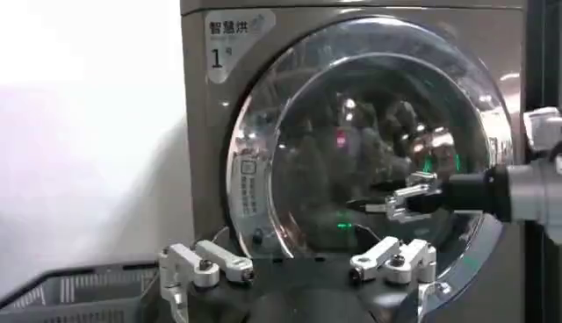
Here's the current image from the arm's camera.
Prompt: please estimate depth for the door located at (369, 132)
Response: The door located at (369, 132) sits about 22.8 inches away.

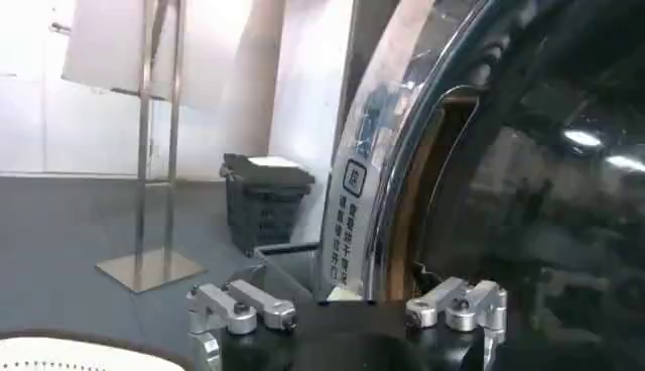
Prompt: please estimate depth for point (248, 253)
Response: Point (248, 253) sits about 66.6 inches away.

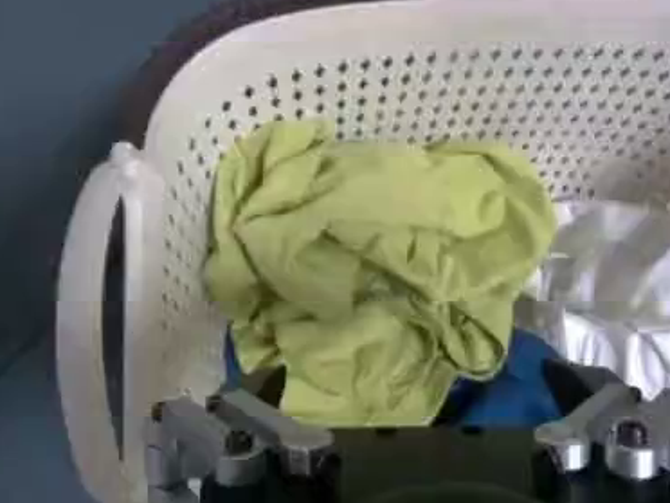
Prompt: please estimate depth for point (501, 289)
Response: Point (501, 289) sits about 13.9 inches away.

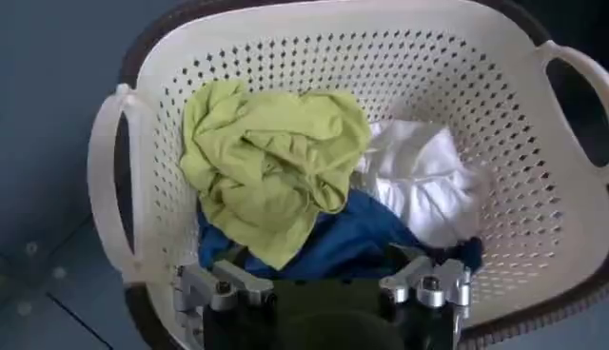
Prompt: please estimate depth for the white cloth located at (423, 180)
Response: The white cloth located at (423, 180) sits about 13.4 inches away.

